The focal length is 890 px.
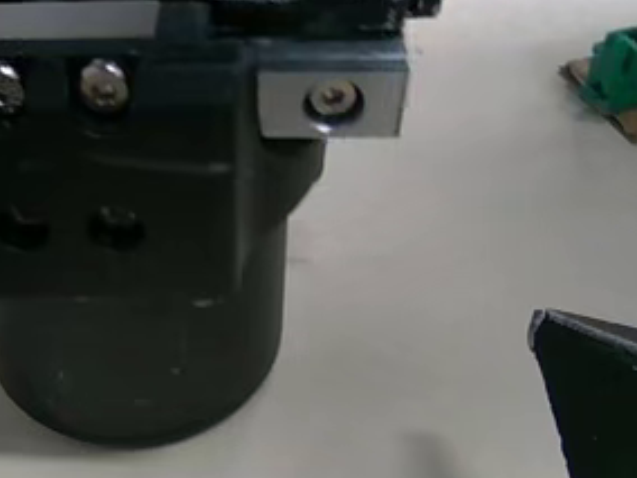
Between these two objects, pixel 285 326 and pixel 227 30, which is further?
pixel 285 326

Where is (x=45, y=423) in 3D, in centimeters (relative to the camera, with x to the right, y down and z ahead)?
(-4.0, 2.7, 12.3)

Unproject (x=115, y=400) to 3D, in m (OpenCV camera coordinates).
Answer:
(-0.028, 0.022, 0.117)

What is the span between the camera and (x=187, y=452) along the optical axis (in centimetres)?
12.4

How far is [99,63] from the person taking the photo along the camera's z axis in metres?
0.08

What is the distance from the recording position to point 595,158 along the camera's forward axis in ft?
0.58

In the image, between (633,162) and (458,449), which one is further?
(633,162)

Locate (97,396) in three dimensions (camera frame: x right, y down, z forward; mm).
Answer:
(-30, 21, 116)

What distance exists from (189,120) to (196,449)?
0.198 feet

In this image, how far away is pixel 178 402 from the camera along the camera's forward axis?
120 millimetres

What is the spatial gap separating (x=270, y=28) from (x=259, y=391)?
0.201 ft

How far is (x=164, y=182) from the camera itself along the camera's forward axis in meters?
0.08

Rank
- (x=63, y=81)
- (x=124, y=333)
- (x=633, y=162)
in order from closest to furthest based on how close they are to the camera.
(x=63, y=81), (x=124, y=333), (x=633, y=162)

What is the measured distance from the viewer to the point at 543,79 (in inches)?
7.75

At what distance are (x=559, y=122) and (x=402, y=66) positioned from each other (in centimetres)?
10.5

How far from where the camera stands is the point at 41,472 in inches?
4.70

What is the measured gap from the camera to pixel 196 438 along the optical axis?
126mm

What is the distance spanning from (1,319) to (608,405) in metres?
0.07

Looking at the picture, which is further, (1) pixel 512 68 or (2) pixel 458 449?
(1) pixel 512 68

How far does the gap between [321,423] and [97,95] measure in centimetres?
6.6

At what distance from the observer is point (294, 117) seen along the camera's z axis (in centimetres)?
9.1

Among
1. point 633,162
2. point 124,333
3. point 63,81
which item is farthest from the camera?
point 633,162

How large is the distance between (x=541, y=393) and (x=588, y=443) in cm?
3.8
